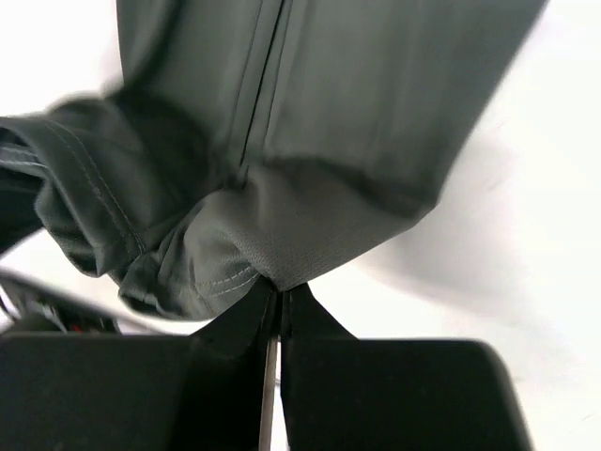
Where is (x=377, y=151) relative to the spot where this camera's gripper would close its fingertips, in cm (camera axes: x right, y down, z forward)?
(4.7, -5.9, 4.6)

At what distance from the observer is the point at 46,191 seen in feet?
0.477

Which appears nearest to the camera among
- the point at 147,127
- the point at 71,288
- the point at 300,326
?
the point at 300,326

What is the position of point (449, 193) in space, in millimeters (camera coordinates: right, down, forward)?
(81, -21, 200)

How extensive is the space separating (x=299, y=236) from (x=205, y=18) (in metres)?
0.139

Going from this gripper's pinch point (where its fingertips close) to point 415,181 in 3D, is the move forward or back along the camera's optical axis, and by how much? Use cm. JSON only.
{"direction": "forward", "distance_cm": 4.7}

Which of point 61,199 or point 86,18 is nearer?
point 61,199

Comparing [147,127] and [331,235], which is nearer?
[331,235]

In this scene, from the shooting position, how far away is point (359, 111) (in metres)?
0.191

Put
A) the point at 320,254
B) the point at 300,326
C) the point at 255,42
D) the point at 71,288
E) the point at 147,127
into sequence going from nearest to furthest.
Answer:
the point at 300,326 → the point at 320,254 → the point at 255,42 → the point at 147,127 → the point at 71,288

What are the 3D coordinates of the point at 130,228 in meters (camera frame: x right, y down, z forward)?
(-0.078, -0.001, 0.167)

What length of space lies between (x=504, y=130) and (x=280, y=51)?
0.117 m

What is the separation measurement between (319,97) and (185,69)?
84 mm

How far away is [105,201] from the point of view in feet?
0.524

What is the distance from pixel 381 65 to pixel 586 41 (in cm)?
8.1

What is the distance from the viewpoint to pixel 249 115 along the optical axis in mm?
212

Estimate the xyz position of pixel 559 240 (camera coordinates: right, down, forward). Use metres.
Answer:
(0.135, 0.005, 0.191)

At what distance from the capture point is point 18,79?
11.15 inches

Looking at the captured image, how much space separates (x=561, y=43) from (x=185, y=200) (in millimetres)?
190

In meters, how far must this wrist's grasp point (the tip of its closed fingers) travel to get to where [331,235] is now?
0.024

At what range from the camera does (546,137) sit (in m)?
0.168

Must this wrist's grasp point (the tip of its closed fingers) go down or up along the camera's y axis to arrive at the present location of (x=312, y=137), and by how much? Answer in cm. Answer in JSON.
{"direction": "up", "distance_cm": 6.9}

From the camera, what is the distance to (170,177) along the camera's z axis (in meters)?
0.204

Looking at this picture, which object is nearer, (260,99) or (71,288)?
(260,99)

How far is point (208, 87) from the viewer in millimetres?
216

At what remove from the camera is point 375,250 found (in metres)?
0.241
